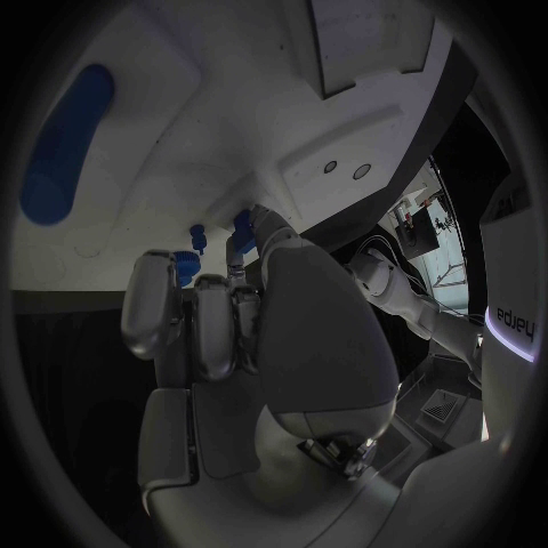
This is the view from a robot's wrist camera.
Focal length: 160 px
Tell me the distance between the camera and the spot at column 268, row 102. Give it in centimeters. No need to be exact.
6
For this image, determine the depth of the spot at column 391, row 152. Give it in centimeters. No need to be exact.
12
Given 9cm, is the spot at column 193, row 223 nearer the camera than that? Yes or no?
No
